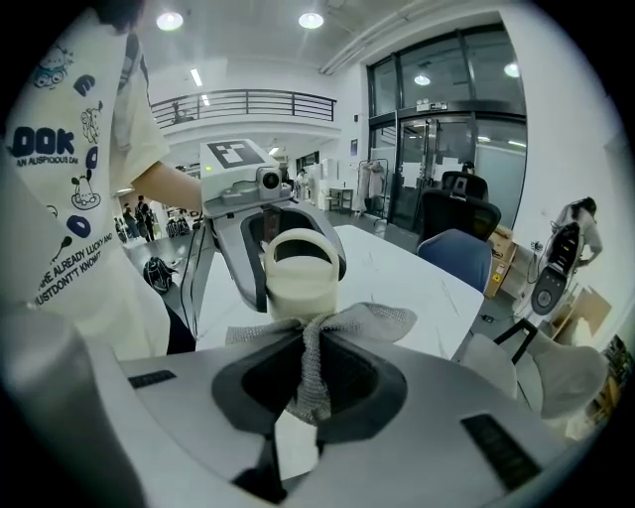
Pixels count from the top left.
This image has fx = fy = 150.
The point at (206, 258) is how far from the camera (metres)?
I'd say 2.09 m.

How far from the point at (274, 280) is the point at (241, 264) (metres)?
The distance is about 0.03 m.

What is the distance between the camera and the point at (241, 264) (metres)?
Approximately 0.10 m.

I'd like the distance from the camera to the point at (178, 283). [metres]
The depth is 1.49 m.

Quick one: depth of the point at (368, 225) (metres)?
3.38 m.

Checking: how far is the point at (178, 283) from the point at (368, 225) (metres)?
Just about 3.71 m.

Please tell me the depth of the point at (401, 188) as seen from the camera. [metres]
The camera is 3.00 m from the point at (401, 188).

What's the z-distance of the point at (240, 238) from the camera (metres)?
The depth is 0.11 m.

